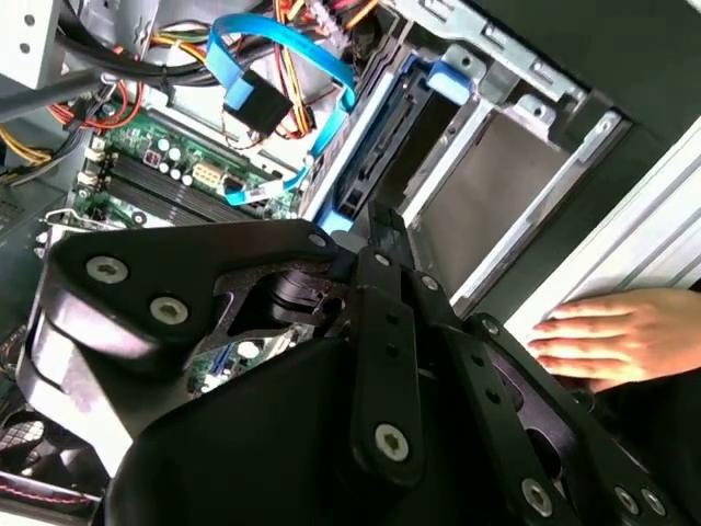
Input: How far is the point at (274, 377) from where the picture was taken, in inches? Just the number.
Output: 3
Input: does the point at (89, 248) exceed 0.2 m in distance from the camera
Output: No.
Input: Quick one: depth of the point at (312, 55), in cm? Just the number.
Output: 20
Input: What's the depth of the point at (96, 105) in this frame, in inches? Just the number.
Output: 11
